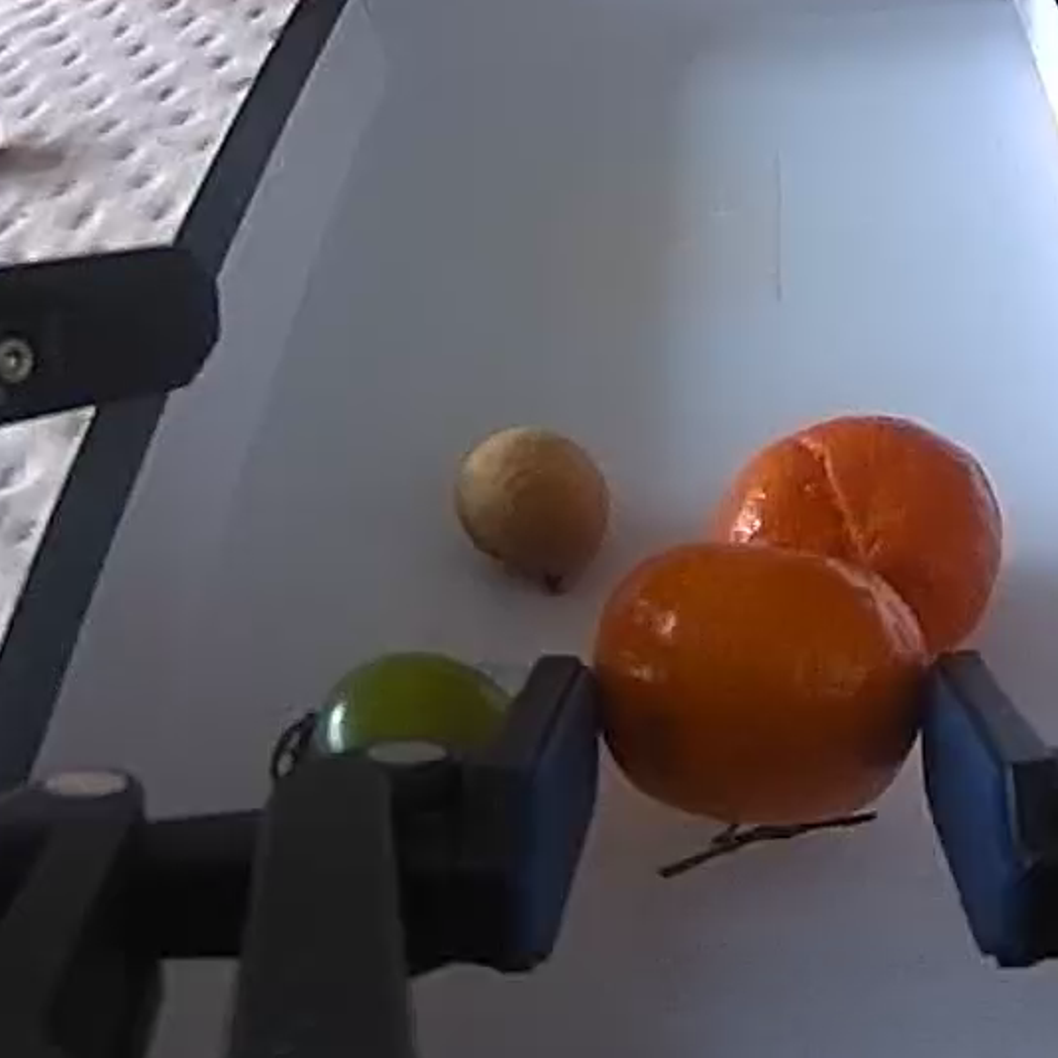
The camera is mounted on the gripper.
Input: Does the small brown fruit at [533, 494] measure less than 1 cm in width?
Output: no
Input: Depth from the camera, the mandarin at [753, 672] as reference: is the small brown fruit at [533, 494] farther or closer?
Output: farther
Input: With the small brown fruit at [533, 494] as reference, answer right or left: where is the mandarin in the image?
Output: right
